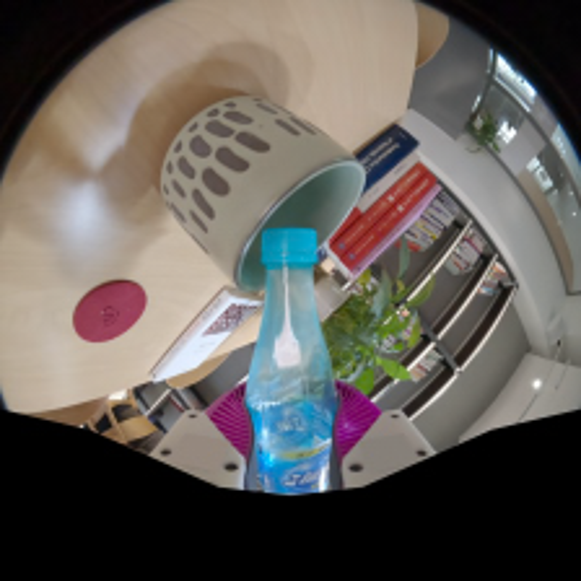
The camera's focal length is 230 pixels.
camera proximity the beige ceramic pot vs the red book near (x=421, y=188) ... the beige ceramic pot
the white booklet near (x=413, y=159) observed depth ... 26.3 centimetres
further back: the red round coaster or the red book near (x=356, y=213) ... the red book
